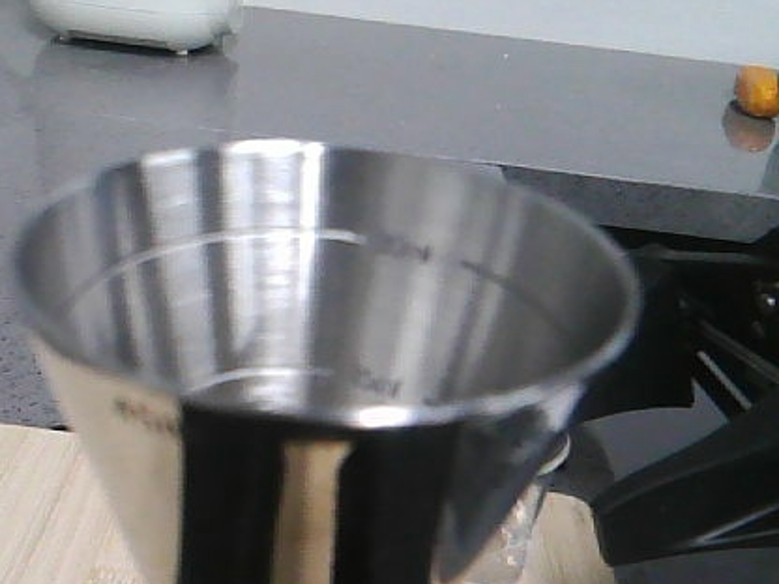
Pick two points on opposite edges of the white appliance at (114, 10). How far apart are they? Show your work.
Physical size ≈ 21.2 cm
Edge pixels: (30, 10), (240, 10)
Size in the image = 240 - 30 = 210 px
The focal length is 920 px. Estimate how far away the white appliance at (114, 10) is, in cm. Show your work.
Distance from the camera = focal length * physical size / size in the image = 920 * 21.2 / 210 = 92.9 cm
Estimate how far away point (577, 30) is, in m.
1.238
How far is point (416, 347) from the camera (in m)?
0.098
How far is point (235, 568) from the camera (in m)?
0.064
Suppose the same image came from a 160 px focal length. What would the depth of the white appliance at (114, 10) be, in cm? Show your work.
Distance from the camera = focal length * physical size / size in the image = 160 * 21.2 / 210 = 16.2 cm
